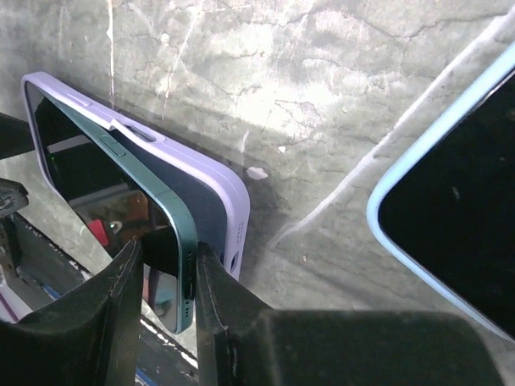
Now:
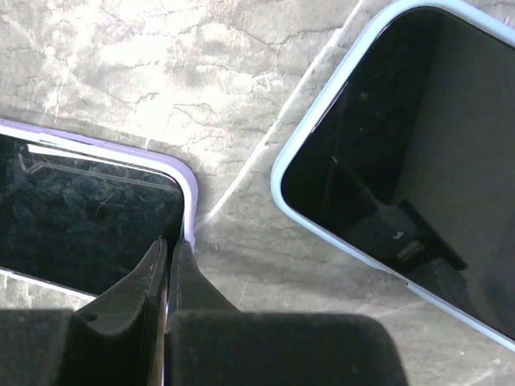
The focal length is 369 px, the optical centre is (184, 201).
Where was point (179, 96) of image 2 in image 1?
[282, 91]
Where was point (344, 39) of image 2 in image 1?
[506, 31]
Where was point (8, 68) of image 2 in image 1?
[130, 53]
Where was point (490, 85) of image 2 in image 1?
out of view
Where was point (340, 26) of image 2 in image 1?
[504, 13]
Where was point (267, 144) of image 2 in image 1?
[376, 157]
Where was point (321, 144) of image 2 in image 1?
[439, 170]
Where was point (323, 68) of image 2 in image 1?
[467, 70]
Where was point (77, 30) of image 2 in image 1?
[189, 17]
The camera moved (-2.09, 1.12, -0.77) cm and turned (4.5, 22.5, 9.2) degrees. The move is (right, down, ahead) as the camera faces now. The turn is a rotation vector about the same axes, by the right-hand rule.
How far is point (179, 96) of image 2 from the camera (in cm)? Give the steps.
Match in image 1: (282, 91)
Lens distortion: small
With the camera's turn undone = (282, 91) rotated by (-4.5, -22.5, -9.2) degrees = (119, 121)
Parallax in x = 119 - 179 = -60 px
Pixels from centre = 119 - 184 = -65 px
Depth = (focal length * move right - pixels from centre * move ahead) / parallax = (369 * (-2.09) - (-65) * (-0.77)) / (-60) = (-771.21 - 50.05) / (-60) = -821.26 / (-60) = 13.7 cm
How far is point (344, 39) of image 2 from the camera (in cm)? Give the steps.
Match in image 1: (506, 31)
Lens distortion: small
With the camera's turn undone = (506, 31) rotated by (-4.5, -22.5, -9.2) degrees = (283, 66)
Parallax in x = 283 - 344 = -61 px
Pixels from centre = 283 - 184 = 99 px
Depth = (focal length * move right - pixels from centre * move ahead) / parallax = (369 * (-2.09) - 99 * (-0.77)) / (-61) = (-771.21 - (-76.23)) / (-61) = -694.98 / (-61) = 11.4 cm
